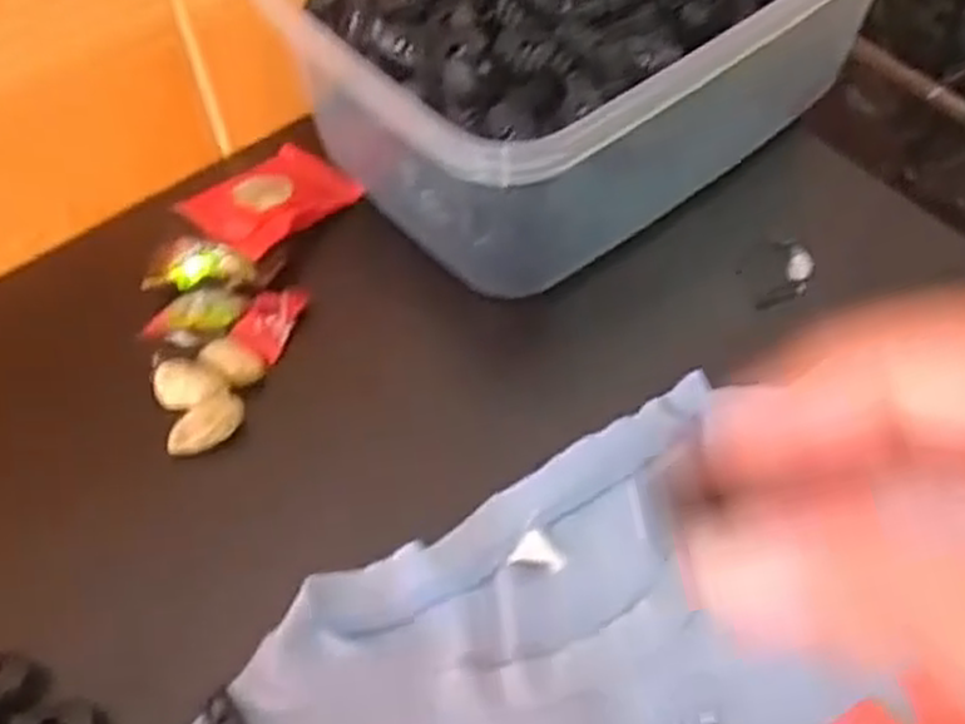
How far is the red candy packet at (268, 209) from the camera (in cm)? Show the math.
Endpoints: (176, 209), (362, 190)
Physical span ≈ 7.8 cm
Span in pixels = √((362 - 176)² + (209 - 190)²) = 187 px
Focal length ≈ 970 px
Distance = focal length · physical span / span in pixels = 970 · 7.8 / 187 = 40.5 cm
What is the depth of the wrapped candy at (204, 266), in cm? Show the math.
Endpoints: (150, 264), (285, 264)
Physical span ≈ 5.3 cm
Span in pixels = 285 - 150 = 135 px
Distance = focal length · physical span / span in pixels = 970 · 5.3 / 135 = 38.1 cm
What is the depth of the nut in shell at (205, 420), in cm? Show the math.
Endpoints: (166, 446), (244, 406)
Physical span ≈ 3.1 cm
Span in pixels = √((244 - 166)² + (446 - 406)²) = 88 px
Distance = focal length · physical span / span in pixels = 970 · 3.1 / 88 = 34.2 cm
